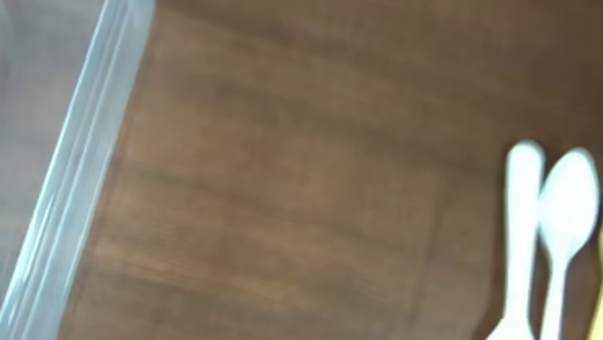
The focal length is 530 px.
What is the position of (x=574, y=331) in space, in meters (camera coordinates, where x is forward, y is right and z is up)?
(0.306, 0.158, -0.093)

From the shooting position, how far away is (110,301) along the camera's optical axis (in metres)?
0.263

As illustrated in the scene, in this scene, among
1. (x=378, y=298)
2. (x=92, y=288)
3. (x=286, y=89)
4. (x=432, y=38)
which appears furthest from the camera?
(x=432, y=38)

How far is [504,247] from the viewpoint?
1.020ft

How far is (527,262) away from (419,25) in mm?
157

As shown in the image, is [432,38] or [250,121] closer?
[250,121]

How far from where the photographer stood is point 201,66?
0.304m

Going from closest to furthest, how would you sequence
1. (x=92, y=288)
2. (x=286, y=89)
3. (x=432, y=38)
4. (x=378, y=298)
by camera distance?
(x=92, y=288)
(x=378, y=298)
(x=286, y=89)
(x=432, y=38)

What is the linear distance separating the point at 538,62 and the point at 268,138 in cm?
18.4

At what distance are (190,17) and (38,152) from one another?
0.114 meters

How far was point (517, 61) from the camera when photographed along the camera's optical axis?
34.5cm

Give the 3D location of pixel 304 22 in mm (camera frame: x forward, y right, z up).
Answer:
(323, 2, 89)

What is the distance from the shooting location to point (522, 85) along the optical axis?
0.341 m

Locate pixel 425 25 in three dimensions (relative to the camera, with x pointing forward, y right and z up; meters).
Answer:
(0.339, 0.077, 0.090)

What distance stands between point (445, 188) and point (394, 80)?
0.235ft

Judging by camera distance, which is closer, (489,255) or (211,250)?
(211,250)

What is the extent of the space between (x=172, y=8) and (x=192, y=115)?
66 millimetres

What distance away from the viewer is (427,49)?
33.4 cm

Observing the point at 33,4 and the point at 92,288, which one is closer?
the point at 92,288

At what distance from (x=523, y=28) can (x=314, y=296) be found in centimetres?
22.2

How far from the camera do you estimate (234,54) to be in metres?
0.309

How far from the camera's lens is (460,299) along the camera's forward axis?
0.298 metres

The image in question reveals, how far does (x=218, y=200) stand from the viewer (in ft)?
0.940
